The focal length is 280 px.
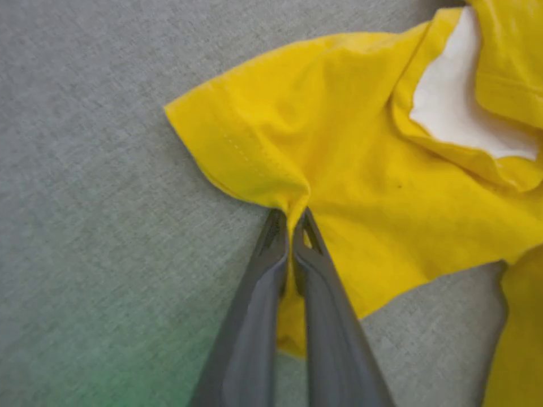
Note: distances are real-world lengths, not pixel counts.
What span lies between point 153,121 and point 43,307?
0.057 metres

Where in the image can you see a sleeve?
[259, 135]

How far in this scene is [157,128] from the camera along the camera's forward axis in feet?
0.269

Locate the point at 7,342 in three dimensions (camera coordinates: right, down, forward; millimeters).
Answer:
(-65, 35, 68)

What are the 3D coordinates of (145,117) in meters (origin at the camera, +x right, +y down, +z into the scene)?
(-0.037, -0.026, 0.082)

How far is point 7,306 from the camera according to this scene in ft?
0.225

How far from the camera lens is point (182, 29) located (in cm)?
8.8

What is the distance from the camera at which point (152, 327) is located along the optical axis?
0.074m

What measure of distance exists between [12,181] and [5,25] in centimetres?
5.0

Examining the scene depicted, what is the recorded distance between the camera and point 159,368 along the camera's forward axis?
7.4cm

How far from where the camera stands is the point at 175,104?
0.272 ft

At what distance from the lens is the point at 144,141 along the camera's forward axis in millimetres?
81

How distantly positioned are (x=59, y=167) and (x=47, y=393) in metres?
0.058

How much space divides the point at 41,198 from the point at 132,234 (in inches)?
1.01

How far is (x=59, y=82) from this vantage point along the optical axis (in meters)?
0.079
